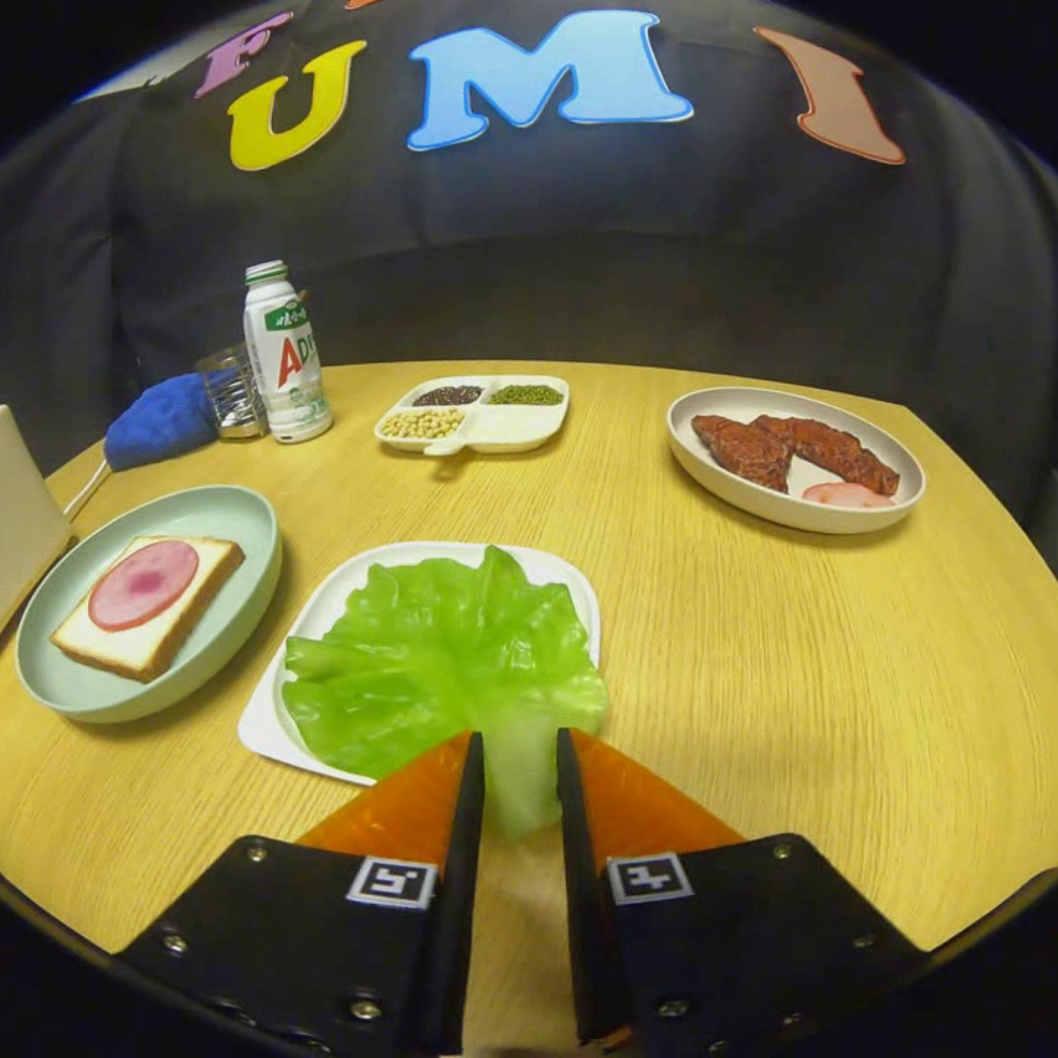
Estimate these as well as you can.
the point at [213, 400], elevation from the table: 0.064 metres
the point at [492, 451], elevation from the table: 0.000 metres
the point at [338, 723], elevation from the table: 0.022 metres
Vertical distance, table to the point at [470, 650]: 0.028 metres
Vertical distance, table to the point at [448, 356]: 0.019 metres
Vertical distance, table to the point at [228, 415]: 0.043 metres
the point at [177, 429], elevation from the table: 0.045 metres
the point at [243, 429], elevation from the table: 0.022 metres
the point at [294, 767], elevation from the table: 0.000 metres
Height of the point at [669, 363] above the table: 0.016 metres
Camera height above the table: 0.180 metres
